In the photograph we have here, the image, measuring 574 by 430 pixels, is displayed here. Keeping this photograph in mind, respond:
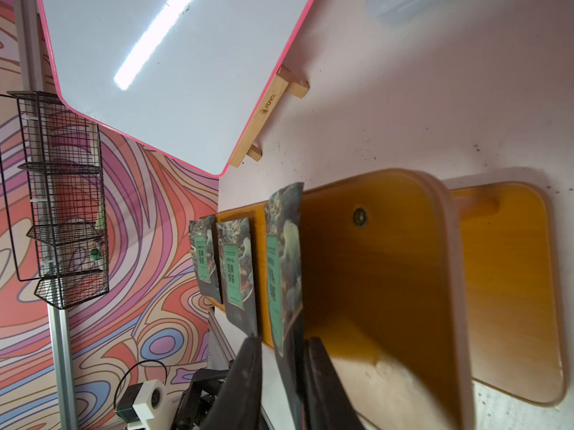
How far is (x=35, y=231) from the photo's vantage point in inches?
19.80

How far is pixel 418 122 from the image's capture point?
8.70 inches

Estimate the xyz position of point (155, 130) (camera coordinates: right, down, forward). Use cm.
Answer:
(-23.0, -13.8, 42.2)

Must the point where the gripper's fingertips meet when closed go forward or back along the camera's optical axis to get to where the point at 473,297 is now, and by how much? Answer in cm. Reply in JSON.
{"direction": "forward", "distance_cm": 8.7}

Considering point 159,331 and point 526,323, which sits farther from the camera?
point 159,331

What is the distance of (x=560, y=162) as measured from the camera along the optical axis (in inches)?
5.92

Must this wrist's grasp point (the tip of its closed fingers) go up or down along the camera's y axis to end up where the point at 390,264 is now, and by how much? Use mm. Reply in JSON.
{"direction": "up", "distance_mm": 33}

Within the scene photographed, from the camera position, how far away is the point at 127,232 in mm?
637

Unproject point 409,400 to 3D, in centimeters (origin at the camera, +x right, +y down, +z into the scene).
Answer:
(4.4, 6.2, 8.7)

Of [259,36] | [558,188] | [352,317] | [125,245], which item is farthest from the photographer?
[125,245]

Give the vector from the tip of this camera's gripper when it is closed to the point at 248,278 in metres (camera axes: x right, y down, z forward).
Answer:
(-0.031, -0.005, 0.091)

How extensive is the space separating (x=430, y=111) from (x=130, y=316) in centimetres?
81.6

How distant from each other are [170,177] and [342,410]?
0.706 meters

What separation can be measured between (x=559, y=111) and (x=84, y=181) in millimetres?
749

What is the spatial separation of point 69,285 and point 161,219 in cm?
24.5

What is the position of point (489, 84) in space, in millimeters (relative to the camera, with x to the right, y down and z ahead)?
(149, -90, 178)

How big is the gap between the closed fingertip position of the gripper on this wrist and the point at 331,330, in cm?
3.1

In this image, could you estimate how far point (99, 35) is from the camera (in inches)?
12.41

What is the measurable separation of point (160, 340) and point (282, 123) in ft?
2.337

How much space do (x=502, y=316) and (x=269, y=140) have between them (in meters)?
0.382

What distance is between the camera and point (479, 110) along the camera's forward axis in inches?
7.20

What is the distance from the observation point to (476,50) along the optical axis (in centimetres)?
18.3

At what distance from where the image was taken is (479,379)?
0.182 meters

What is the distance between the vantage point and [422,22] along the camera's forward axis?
0.702ft

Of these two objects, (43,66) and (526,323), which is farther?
(43,66)

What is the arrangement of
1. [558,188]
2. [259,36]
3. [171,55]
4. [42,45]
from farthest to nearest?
[42,45] → [171,55] → [259,36] → [558,188]

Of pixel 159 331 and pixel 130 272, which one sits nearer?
pixel 130 272
